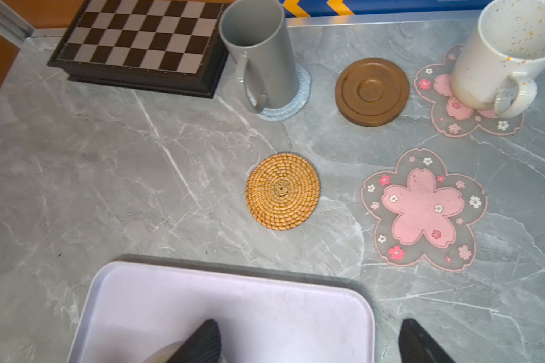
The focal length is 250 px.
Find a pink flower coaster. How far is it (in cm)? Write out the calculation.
Pixel: (426, 205)
Edge pixels: (363, 203), (483, 214)
Size in pixels = √((483 − 363)² + (214 − 203)²) = 121 px
True size ≈ 14.8 cm
Distance from the camera = focal length × true size ÷ size in pixels = 250 × 14.8 ÷ 121 = 30.6 cm
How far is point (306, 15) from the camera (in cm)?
47.3
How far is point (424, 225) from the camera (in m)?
0.32
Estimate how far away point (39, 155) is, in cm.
43.7
